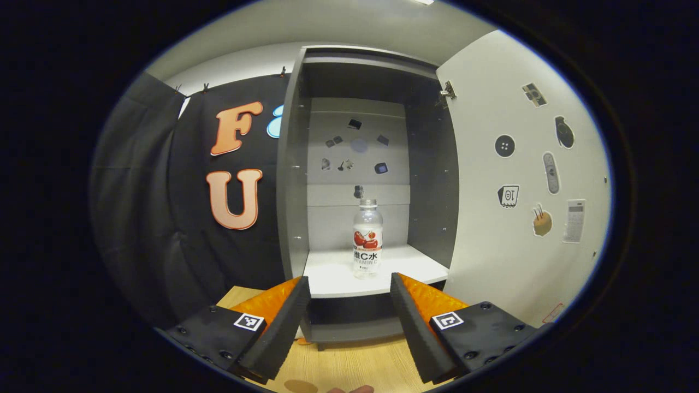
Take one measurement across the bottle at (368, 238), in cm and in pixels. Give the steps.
Real span ≈ 6.1 cm
Edge pixels: (353, 238), (382, 238)
Apparent span = 382 - 353 = 29 px
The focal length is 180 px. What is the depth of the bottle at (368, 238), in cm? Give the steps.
Distance = focal length · real span / apparent span = 180 · 6.1 / 29 = 37.9 cm
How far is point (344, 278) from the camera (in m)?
0.383
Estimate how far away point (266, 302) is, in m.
0.090
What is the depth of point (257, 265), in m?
0.751
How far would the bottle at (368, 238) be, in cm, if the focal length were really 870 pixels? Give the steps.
Distance = focal length · real span / apparent span = 870 · 6.1 / 29 = 183.0 cm
